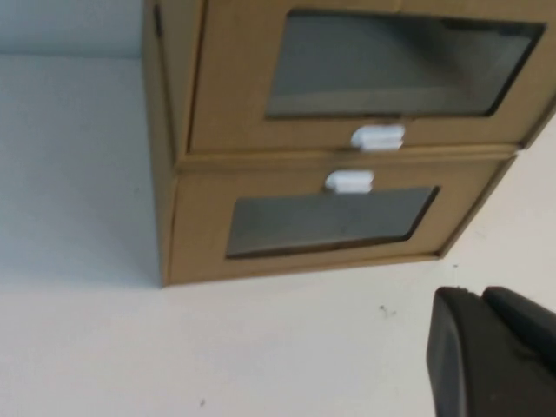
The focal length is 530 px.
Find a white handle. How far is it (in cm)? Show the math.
Pixel: (340, 182)
Endpoints: (326, 182), (372, 182)
Apparent size = 372 − 326 = 46 px
Real size ≈ 3.8 cm
Distance from the camera = focal length × real size / apparent size = 530 × 3.8 / 46 = 43.8 cm
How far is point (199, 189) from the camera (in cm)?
38.4
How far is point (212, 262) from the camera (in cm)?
45.6
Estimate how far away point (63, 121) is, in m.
0.580
